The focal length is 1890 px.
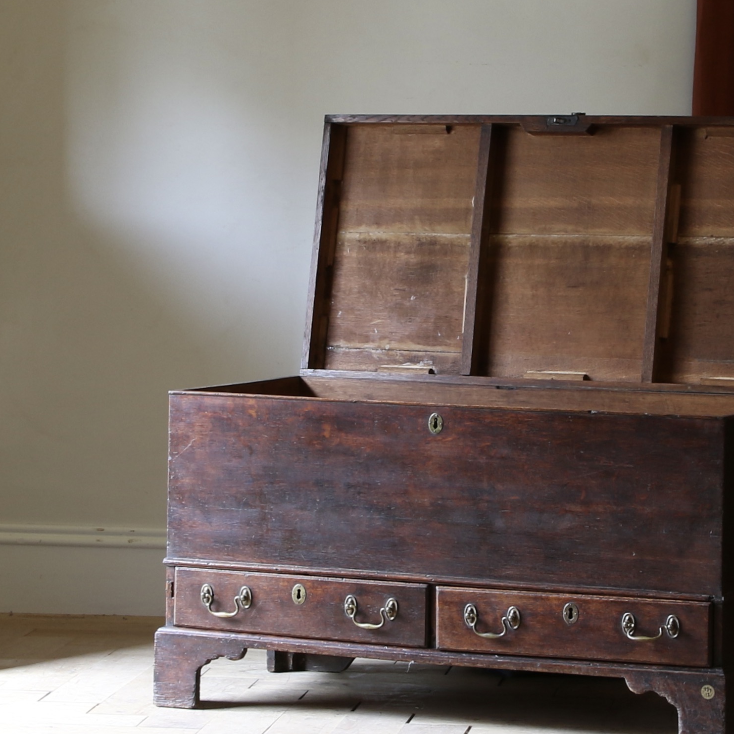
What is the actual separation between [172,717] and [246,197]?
4.43ft

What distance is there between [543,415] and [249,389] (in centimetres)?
78

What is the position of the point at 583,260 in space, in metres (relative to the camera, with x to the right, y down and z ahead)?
(0.43, -0.21, 3.77)

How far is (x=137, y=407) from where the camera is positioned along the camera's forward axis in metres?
4.50

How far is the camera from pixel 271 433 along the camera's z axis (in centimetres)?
350

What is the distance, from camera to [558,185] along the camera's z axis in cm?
382

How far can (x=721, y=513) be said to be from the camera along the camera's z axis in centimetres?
318

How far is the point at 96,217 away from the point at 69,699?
126 centimetres

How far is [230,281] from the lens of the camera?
4.44 metres

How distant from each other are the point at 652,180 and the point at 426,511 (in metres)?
0.85

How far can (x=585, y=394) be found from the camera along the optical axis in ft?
12.1

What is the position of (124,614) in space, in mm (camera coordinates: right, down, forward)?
(-564, 576, 4512)

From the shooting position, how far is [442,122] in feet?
12.8

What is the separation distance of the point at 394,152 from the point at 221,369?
79 cm

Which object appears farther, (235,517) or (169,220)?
(169,220)

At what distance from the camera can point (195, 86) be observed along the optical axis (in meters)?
4.42

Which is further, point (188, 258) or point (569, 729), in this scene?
point (188, 258)

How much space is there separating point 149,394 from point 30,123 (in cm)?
70

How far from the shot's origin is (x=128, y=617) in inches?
177

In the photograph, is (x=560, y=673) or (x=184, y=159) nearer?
(x=560, y=673)

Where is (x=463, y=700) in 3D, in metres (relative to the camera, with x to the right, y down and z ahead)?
(0.19, 0.63, 3.64)
